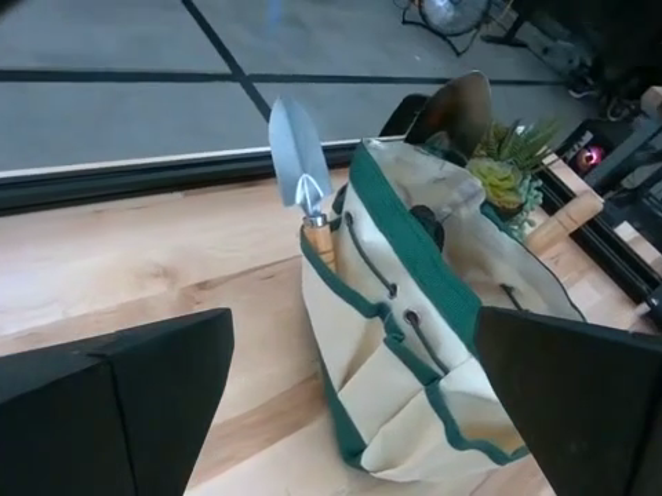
### Work out how far the surface at (145, 65) is from the camera's viewpoint.
A) 6 feet
B) 12 feet
A

### Which would the camera see as farther away: the surface at (630, 460) or the surface at (250, 81)?
A) the surface at (630, 460)
B) the surface at (250, 81)
B

### Is the surface at (79, 117) nearer the camera than the surface at (522, 354) is?
A) Yes
B) No
B

